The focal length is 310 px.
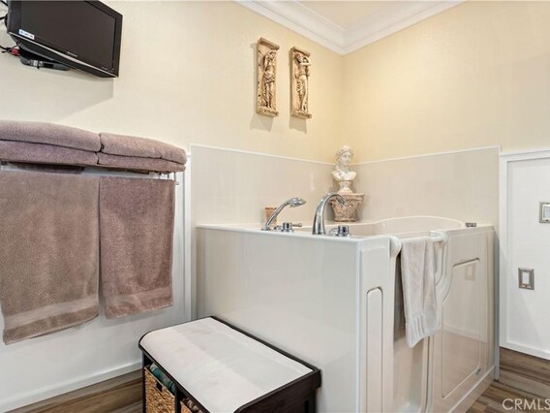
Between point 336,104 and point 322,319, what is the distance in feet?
7.16

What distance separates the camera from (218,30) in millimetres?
2033

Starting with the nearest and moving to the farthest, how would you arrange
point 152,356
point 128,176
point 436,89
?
1. point 152,356
2. point 128,176
3. point 436,89

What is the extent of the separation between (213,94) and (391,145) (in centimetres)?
141

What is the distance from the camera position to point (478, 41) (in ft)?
6.39

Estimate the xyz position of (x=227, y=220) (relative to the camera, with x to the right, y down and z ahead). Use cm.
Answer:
(-31, 9, 204)

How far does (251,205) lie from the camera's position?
2160 mm

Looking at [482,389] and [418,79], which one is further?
[418,79]

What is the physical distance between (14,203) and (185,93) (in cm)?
106

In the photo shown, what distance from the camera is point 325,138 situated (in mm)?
2699

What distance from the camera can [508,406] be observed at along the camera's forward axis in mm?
1513

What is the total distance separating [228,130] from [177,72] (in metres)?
0.45

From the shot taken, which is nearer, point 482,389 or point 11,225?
point 11,225

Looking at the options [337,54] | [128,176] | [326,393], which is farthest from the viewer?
[337,54]

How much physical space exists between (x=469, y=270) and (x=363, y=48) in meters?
2.01

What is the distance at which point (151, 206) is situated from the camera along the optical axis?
5.32ft

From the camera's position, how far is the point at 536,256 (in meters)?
1.68

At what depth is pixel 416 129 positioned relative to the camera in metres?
2.26

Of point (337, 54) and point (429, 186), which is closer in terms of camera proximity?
point (429, 186)

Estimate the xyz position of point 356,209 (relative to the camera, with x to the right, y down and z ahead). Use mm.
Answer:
(706, 29, 2627)

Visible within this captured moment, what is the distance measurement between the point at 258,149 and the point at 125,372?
1.56 meters

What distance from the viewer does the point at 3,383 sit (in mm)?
1347

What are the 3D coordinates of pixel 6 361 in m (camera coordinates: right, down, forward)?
(-1.14, 0.65, 1.35)
